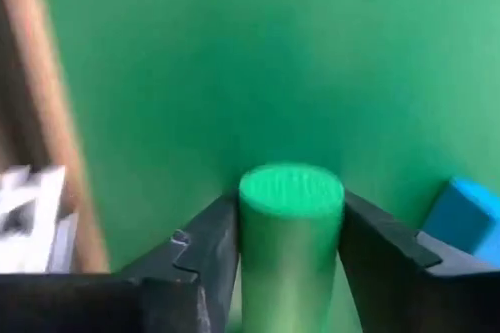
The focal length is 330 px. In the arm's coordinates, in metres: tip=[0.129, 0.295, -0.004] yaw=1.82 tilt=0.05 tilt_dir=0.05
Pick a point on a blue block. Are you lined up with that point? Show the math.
Blue block: pixel (473, 222)
Going straight down, the gripper lands at: (296, 207)
Gap right in the image ≈ 0.052 m
Gap up in the image ≈ 0.003 m
Image right, in the arm's axes = (cos(yaw), sin(yaw)) = (cos(1.82), sin(1.82)) = (-0.247, 0.969)
Image up, in the arm's axes = (-sin(yaw), cos(yaw)) = (-0.969, -0.247)
Move = gap right * image right + gap up * image up = 0.052 * (-0.247, 0.969) + 0.003 * (-0.969, -0.247) = (-0.016, 0.050) m
New position = tip + move = (0.129, 0.295) + (-0.016, 0.050) = (0.113, 0.345) m
Length of the move = sqrt((-0.016)^2 + 0.050^2) = 0.052 m
Lined up (within 0.02 m)? 0.052 >= 0.02, so no
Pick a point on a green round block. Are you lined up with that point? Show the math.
Green round block: pixel (291, 222)
Going straight down, the gripper lands at: (296, 207)
Gap right in the image ≈ -0.003 m
Gap up in the image ≈ 0.011 m, ignoring height (the point only appears below the landing spot because of the viewpoint)
Image right, in the arm's axes = (cos(yaw), sin(yaw)) = (cos(1.82), sin(1.82)) = (-0.247, 0.969)
Image up, in the arm's axes = (-sin(yaw), cos(yaw)) = (-0.969, -0.247)
Move = gap right * image right + gap up * image up = -0.003 * (-0.247, 0.969) + 0.011 * (-0.969, -0.247) = (-0.010, -0.006) m
New position = tip + move = (0.129, 0.295) + (-0.010, -0.006) = (0.119, 0.289) m
Length of the move = sqrt((-0.010)^2 + (-0.006)^2) = 0.012 m
Lined up (within 0.02 m)? 0.012 < 0.02, so yes
